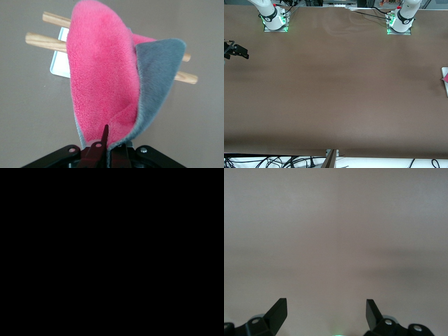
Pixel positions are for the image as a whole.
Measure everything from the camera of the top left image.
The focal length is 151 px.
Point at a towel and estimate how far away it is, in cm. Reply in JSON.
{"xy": [100, 71], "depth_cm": 16.6}
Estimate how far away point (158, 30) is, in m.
0.346
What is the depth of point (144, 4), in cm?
34.2
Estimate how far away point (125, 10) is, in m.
0.333
